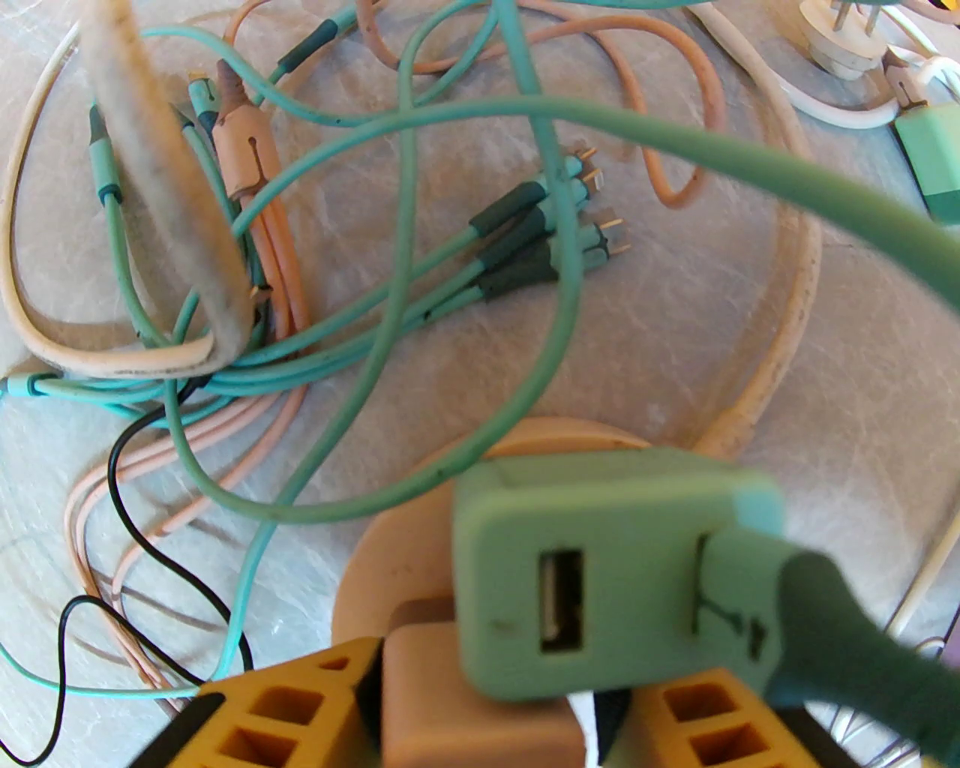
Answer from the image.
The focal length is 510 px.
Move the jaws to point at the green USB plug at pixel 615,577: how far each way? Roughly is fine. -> 2 centimetres to the right and 4 centimetres up
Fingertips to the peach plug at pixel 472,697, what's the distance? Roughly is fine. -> ~3 centimetres
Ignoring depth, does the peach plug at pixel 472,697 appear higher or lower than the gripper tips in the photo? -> lower
